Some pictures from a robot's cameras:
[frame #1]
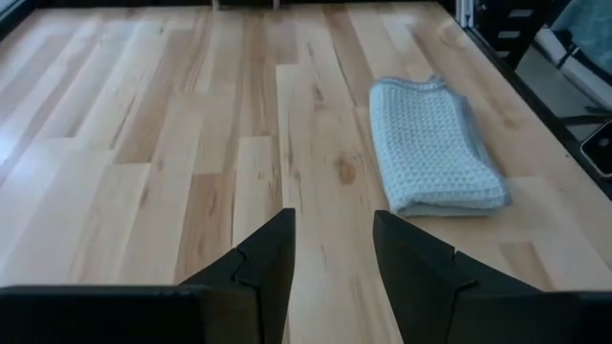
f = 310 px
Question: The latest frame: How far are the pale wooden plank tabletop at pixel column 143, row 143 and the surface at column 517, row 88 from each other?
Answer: 492mm

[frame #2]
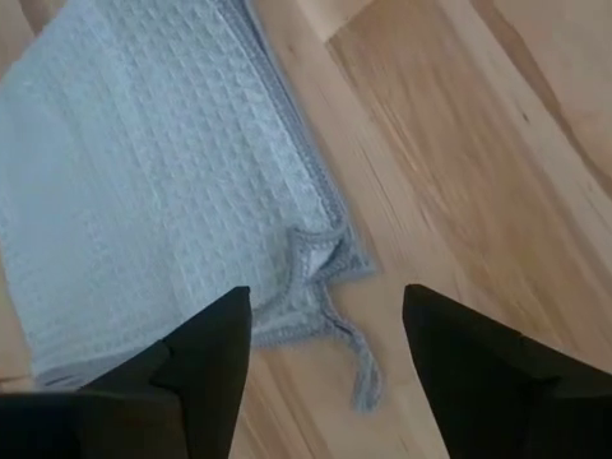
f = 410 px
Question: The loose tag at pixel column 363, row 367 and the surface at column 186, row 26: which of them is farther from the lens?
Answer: the surface at column 186, row 26

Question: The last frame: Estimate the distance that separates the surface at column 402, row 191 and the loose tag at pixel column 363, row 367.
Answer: 60mm

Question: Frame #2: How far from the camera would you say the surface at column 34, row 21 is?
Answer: 221mm

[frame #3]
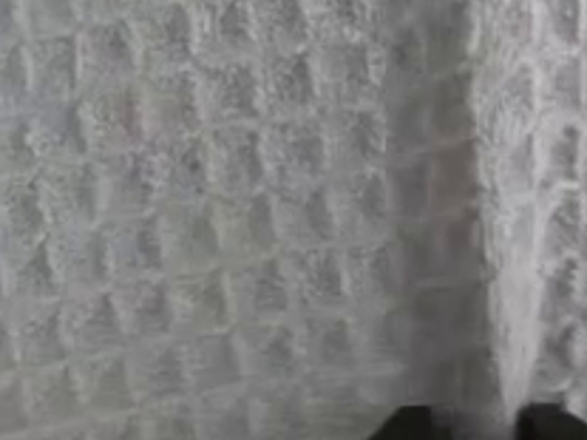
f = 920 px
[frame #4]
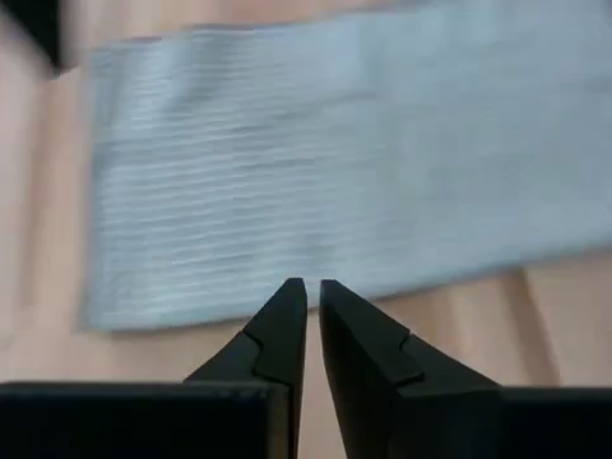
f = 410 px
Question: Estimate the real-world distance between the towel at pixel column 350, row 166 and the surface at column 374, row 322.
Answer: 173mm

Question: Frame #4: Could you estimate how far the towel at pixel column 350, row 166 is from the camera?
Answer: 244mm

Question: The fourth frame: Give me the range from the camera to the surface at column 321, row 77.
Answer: 270mm

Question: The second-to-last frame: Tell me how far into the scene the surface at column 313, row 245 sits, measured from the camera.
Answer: 113mm

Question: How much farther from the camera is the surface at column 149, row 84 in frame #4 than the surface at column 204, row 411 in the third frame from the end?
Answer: 199mm

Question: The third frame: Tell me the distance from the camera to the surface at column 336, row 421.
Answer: 113mm

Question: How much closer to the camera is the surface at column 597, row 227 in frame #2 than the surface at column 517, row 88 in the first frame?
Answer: 320mm

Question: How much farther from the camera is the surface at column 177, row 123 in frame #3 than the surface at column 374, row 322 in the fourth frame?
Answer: 34mm

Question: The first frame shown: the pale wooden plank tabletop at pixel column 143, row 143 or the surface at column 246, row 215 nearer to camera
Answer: the surface at column 246, row 215

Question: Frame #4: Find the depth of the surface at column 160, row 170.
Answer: 243mm

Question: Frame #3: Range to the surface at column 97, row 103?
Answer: 115mm

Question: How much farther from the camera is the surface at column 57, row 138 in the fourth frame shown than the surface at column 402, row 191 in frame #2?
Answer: 123mm

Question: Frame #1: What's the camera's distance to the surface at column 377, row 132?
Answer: 338mm

